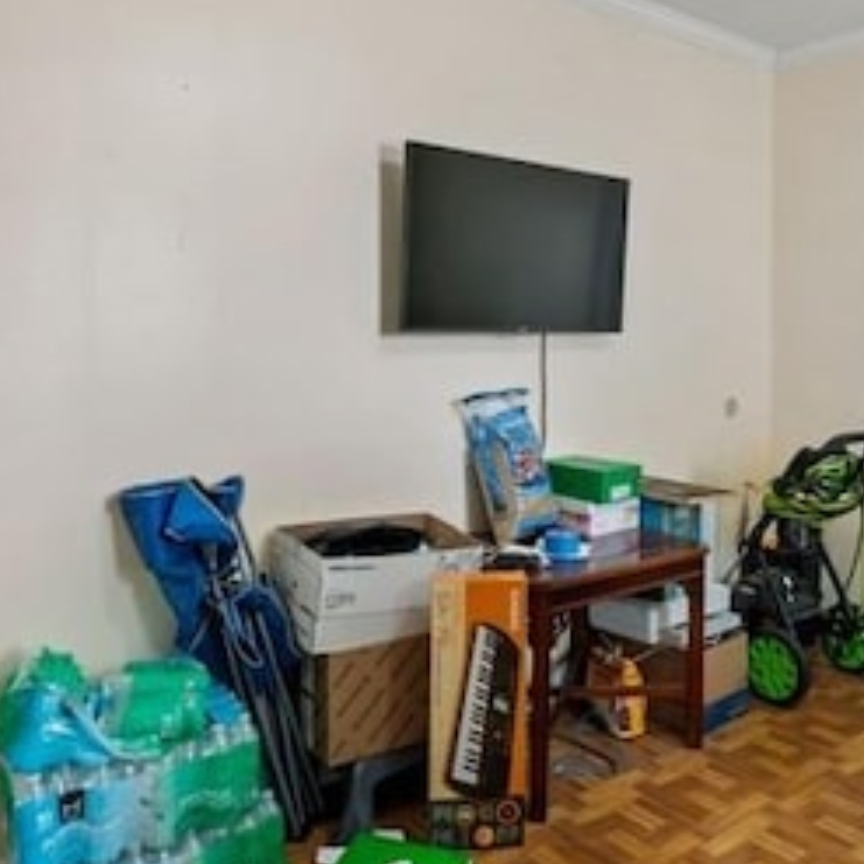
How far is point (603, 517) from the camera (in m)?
2.924
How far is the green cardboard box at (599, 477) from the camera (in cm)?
294.7
